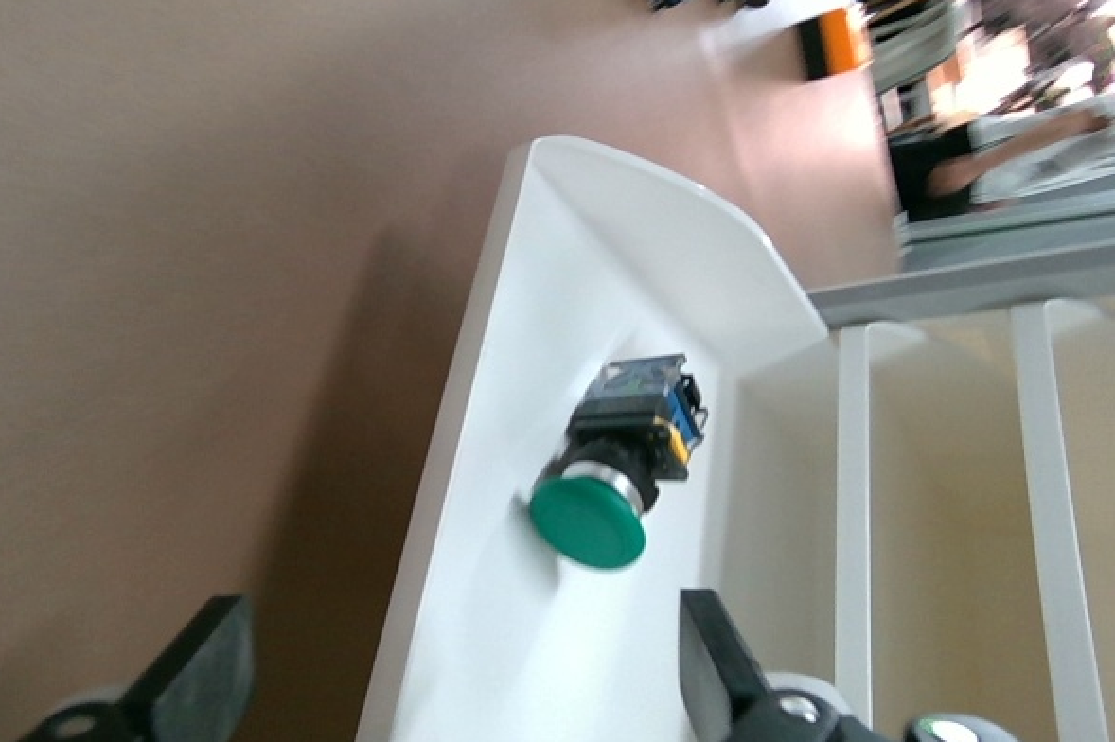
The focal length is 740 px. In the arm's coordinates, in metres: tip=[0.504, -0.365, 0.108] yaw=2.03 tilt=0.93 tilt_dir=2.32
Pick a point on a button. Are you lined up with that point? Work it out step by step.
Button: at (614, 474)
Spot straight below the gripper: (202, 561)
Gap right in the image ≈ 0.083 m
Gap up in the image ≈ 0.026 m
Image right, in the arm's axes = (cos(yaw), sin(yaw)) = (cos(2.03), sin(2.03)) = (-0.443, 0.896)
Image up, in the arm's axes = (-sin(yaw), cos(yaw)) = (-0.896, -0.443)
Move = gap right · image right + gap up · image up = 0.083 · (-0.443, 0.896) + 0.026 · (-0.896, -0.443) = (-0.060, 0.063) m
Target = tip + move = (0.504, -0.365) + (-0.060, 0.063) = (0.444, -0.302) m
Length of the move = √((-0.060)² + 0.063²) = 0.087 m
Lined up (within 0.02 m)? 0.087 ≥ 0.02, so no
